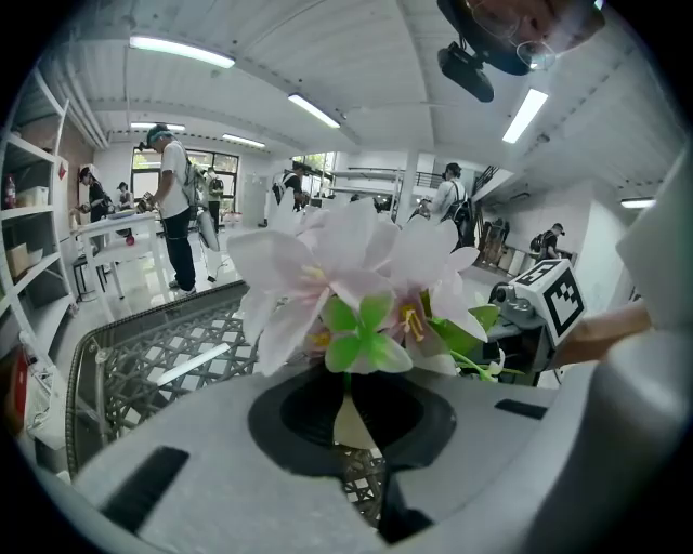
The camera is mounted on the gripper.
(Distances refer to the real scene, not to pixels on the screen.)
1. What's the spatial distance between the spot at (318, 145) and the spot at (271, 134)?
4.6 ft
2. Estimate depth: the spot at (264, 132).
10.2 ft
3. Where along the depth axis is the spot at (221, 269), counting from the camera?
5.9 ft
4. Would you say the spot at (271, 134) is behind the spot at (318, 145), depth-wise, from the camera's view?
No
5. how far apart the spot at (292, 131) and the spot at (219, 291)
16.0 ft
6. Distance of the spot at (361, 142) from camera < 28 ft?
Yes
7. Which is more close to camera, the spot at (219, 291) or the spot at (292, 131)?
The spot at (219, 291)
